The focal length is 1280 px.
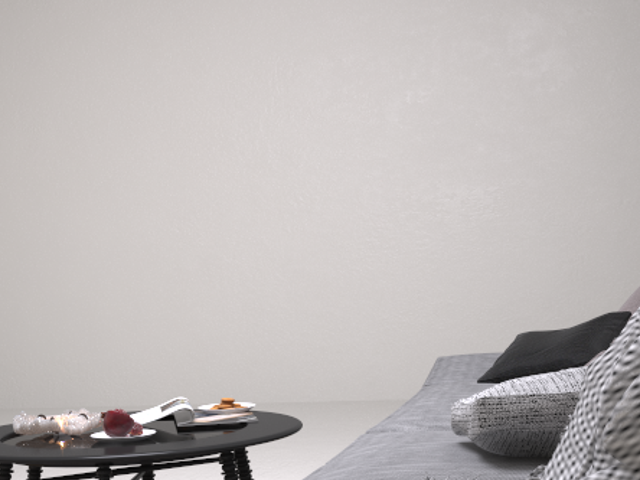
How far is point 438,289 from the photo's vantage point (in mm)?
7976

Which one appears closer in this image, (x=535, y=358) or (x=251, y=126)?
(x=535, y=358)

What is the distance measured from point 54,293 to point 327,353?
1.92 metres

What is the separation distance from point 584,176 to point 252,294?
86.6 inches

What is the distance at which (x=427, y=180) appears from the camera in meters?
8.00

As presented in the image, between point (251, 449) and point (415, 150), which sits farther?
point (415, 150)

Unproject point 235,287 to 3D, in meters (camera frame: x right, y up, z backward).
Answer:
(-0.55, -0.31, -8.26)

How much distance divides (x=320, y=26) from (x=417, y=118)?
0.86 meters

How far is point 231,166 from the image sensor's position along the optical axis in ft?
27.1

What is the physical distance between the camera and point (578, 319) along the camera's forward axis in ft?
25.6

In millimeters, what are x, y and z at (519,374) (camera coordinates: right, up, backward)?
(608, -410, -3926)

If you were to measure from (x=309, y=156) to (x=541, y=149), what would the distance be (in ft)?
4.75

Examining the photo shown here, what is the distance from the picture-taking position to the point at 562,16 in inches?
308

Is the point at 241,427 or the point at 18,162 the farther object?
the point at 18,162

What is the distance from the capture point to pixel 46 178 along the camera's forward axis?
855 cm

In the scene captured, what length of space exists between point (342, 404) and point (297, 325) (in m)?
0.61

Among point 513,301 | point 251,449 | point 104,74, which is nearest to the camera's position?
point 251,449

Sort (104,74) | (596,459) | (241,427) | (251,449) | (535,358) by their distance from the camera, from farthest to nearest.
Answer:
(104,74) → (251,449) → (535,358) → (241,427) → (596,459)

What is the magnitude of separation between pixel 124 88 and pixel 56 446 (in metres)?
5.52

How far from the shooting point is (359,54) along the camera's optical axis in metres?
8.10

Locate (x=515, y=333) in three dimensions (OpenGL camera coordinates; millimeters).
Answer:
(1192, -575, -7870)

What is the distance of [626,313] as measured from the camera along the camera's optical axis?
161 inches

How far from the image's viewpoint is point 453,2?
7972 millimetres
